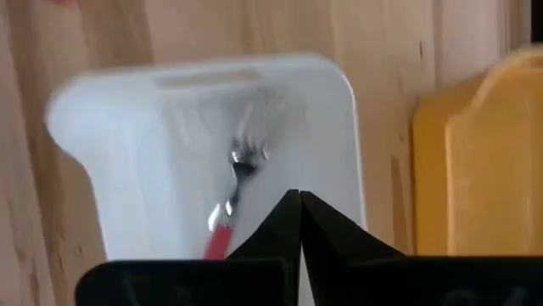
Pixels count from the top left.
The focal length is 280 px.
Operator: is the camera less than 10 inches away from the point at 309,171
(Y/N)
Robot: Y
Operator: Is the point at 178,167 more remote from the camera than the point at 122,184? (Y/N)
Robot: Y
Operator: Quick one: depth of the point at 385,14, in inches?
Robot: 8.6
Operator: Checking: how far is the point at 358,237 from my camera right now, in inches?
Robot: 2.6
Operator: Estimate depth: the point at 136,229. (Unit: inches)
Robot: 7.1
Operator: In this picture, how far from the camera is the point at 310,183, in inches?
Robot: 8.4
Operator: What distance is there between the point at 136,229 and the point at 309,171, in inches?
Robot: 5.0
